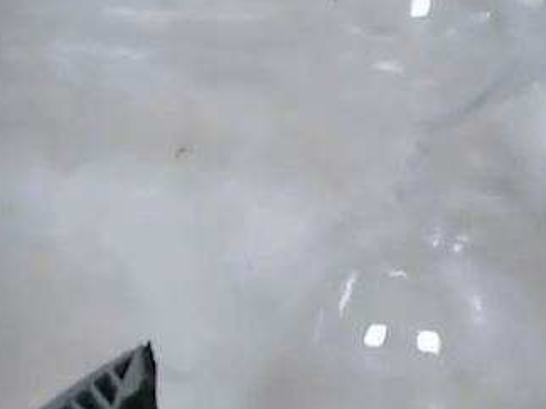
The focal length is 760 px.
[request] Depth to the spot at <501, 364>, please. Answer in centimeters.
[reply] ~15 cm
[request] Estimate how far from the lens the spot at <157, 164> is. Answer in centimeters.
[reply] ~14 cm
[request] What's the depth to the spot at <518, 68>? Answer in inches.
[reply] ~5 in
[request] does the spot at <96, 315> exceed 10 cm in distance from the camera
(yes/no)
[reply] yes
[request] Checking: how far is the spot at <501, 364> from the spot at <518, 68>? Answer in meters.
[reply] ~0.06 m
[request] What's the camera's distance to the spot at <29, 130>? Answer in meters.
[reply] ~0.15 m
